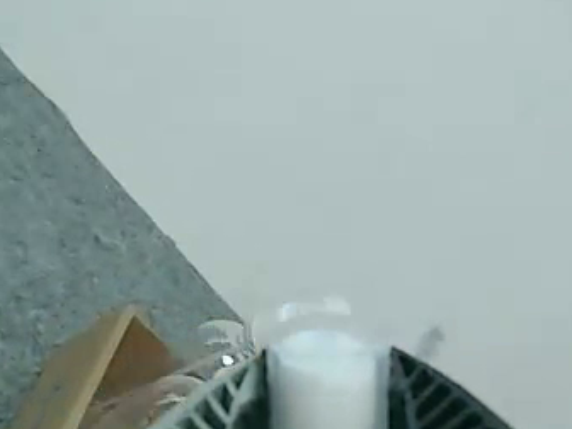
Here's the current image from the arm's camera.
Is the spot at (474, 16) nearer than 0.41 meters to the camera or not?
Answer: No
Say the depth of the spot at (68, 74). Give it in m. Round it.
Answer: Roughly 0.57 meters
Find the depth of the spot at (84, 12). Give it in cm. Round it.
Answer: Roughly 56 centimeters
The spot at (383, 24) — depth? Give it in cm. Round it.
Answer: Roughly 54 centimeters
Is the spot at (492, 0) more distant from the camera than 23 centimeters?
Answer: Yes
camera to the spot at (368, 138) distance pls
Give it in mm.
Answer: Roughly 562 millimeters
